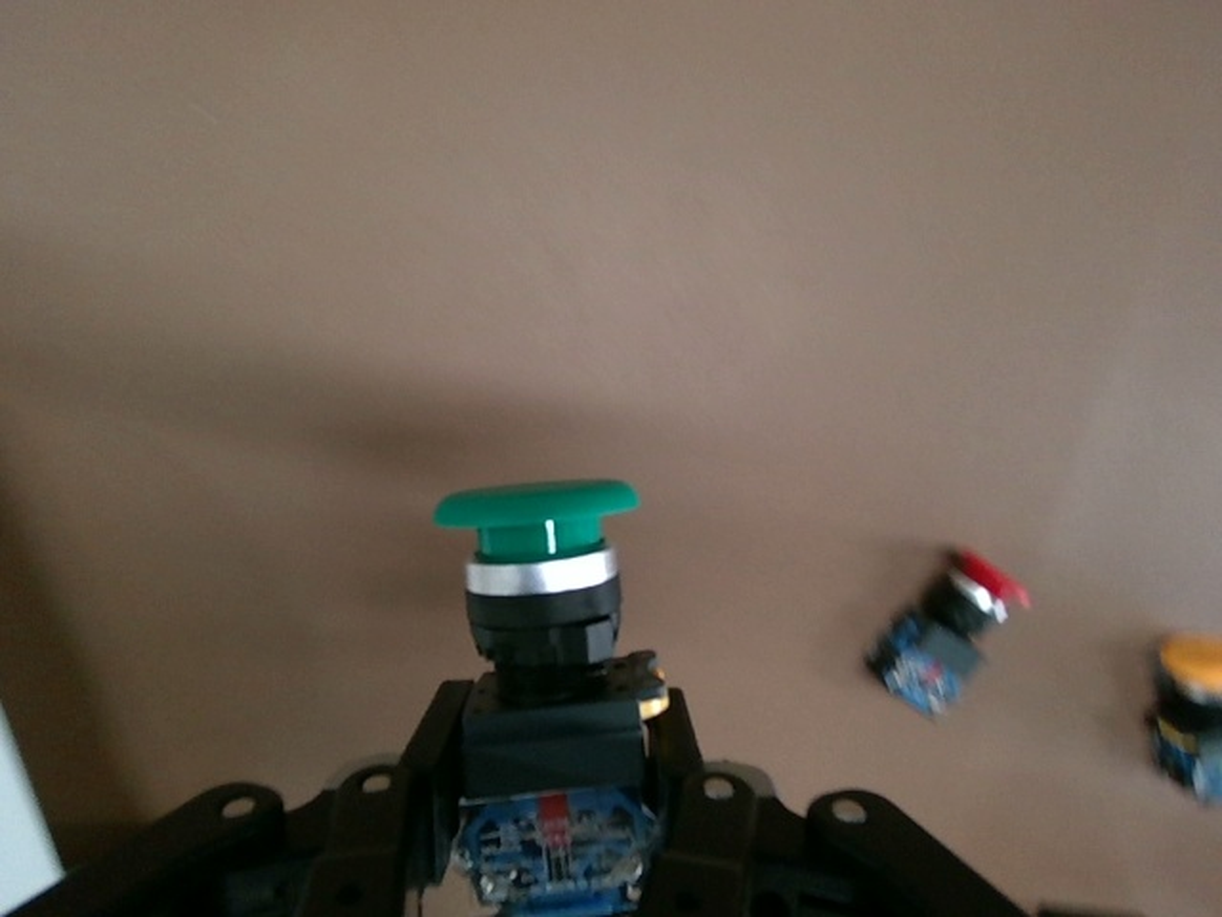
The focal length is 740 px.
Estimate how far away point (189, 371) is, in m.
0.324
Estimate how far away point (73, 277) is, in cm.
31.3
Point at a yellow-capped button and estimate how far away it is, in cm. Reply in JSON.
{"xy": [1190, 658], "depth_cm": 38.3}
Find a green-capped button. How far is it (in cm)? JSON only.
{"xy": [527, 524], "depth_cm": 13.4}
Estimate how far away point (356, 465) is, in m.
0.338
